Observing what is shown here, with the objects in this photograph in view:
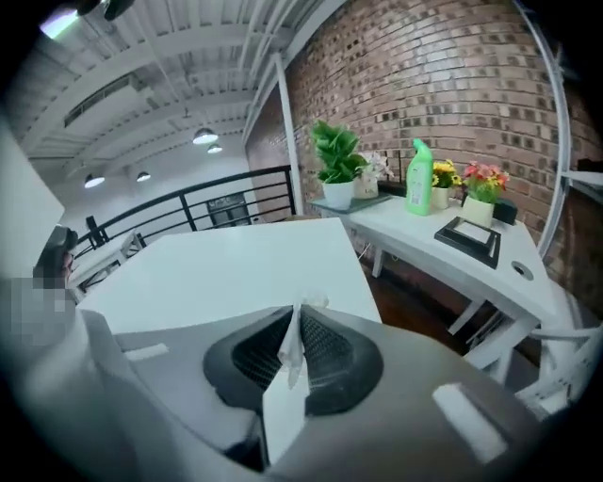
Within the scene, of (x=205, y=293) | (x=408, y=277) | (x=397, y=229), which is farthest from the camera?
(x=408, y=277)

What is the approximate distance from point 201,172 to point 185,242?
5.28 meters

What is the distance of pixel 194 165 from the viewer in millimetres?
3960

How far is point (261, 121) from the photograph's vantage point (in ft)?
8.22

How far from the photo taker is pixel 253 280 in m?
0.23

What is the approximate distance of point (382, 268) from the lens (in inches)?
41.51

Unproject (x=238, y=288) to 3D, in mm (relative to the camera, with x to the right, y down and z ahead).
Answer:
(-99, 91, 214)

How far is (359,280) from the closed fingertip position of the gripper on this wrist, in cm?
13.2

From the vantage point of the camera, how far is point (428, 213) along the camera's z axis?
34.1 cm

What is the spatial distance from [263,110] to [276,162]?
1.16m

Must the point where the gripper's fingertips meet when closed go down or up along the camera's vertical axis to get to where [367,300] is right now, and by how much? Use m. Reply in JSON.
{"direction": "down", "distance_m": 0.034}

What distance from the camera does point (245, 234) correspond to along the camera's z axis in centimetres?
39.6

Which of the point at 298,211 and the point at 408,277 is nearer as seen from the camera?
the point at 408,277

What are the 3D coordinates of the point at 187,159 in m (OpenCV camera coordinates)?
(-3.816, -2.536, 3.763)

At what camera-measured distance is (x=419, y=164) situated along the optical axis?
304 millimetres

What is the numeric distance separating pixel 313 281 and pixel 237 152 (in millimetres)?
5801

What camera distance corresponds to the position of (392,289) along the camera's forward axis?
0.93 meters

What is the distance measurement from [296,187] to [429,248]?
5.404ft

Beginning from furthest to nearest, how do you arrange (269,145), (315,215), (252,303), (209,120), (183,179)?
(183,179), (209,120), (269,145), (315,215), (252,303)

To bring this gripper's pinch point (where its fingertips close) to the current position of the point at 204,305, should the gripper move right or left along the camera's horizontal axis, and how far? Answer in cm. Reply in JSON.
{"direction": "left", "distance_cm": 14.0}

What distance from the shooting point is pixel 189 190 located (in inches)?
52.38

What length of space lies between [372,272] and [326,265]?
1.07 metres

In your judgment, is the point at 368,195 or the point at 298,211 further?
the point at 298,211

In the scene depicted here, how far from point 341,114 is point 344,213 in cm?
100.9

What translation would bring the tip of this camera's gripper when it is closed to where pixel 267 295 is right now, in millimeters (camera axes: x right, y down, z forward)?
(-40, 38, 90)

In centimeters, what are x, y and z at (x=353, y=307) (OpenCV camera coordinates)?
(6.9, 9.2, 15.8)

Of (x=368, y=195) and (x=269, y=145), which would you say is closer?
(x=368, y=195)
